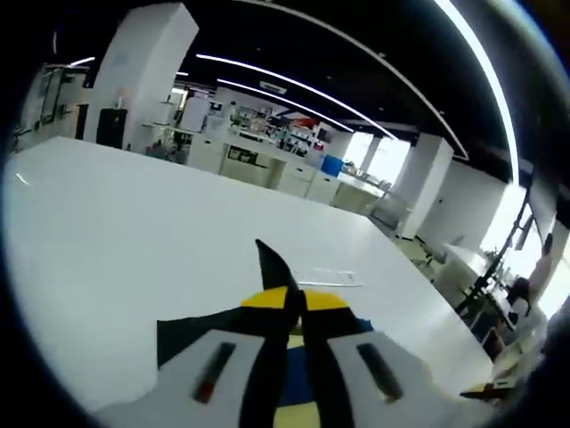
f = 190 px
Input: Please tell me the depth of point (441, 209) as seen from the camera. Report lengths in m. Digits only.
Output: 3.99
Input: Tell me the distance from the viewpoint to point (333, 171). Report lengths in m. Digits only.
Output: 2.64
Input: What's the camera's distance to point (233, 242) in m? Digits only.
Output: 0.46
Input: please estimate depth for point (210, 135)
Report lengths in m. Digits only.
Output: 1.95
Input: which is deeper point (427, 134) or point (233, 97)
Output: point (233, 97)
